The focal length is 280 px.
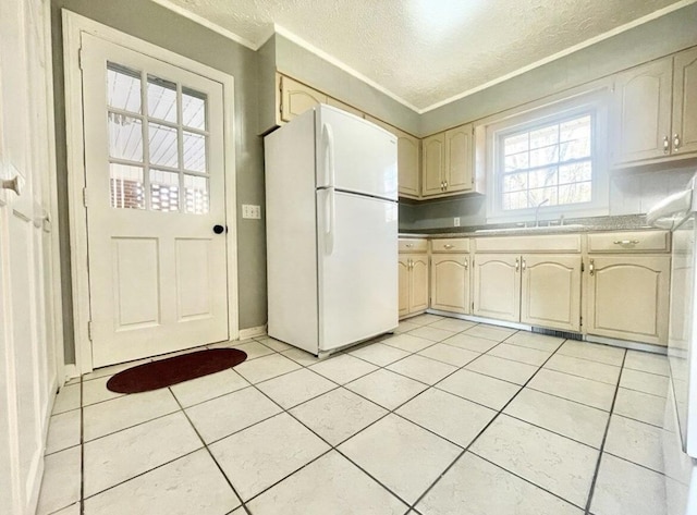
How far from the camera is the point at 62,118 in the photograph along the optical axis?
158 cm

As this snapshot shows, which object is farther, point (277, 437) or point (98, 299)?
point (98, 299)

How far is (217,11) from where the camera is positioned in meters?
1.96

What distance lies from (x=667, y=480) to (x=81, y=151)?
2825 millimetres

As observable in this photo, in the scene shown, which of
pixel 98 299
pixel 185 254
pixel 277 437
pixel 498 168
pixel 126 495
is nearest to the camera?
pixel 126 495

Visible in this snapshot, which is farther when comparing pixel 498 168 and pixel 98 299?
pixel 498 168

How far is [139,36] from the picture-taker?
1.81 meters

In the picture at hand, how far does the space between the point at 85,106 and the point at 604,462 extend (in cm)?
292

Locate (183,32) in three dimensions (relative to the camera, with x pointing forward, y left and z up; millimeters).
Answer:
(1972, 1149, 1569)

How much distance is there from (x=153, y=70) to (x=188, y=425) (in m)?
2.14

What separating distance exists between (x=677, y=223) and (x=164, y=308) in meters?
2.56

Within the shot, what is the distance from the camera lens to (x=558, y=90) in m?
2.52

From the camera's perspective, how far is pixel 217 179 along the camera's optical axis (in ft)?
6.96

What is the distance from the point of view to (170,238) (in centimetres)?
193

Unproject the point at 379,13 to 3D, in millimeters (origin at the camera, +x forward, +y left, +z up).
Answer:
(2031, -223, 1750)

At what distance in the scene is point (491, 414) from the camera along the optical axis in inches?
47.9

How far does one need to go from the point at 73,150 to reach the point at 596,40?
12.6ft

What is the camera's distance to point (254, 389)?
1.45m

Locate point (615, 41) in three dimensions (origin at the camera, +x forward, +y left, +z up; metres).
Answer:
(2.23, -2.11, 1.70)

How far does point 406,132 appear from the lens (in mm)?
3316

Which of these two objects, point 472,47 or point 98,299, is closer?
point 98,299

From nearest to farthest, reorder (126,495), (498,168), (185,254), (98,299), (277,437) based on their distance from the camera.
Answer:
(126,495)
(277,437)
(98,299)
(185,254)
(498,168)

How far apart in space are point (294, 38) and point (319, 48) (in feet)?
0.78
